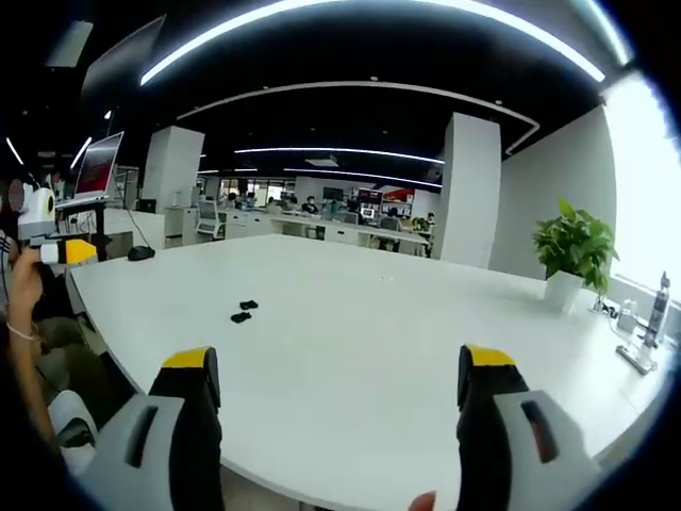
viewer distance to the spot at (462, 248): 2988 mm.
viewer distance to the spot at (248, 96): 2544 mm.
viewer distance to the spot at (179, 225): 3228 mm.
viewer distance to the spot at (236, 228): 2787 mm.
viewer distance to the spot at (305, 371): 234 mm.
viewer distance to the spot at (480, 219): 2897 mm.
